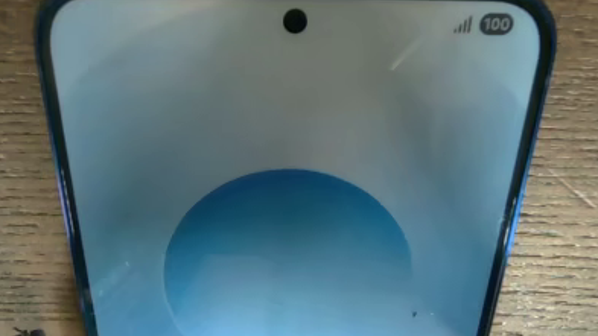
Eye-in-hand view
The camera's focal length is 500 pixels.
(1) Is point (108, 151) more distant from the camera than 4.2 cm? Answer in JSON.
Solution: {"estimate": true}
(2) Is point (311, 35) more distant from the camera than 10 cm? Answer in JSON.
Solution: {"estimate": false}
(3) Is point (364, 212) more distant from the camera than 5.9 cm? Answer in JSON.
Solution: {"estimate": true}
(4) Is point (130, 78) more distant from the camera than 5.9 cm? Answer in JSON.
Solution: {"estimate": true}
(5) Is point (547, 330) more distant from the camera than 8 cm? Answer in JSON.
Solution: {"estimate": true}
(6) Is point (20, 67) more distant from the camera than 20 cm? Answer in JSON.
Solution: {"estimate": false}
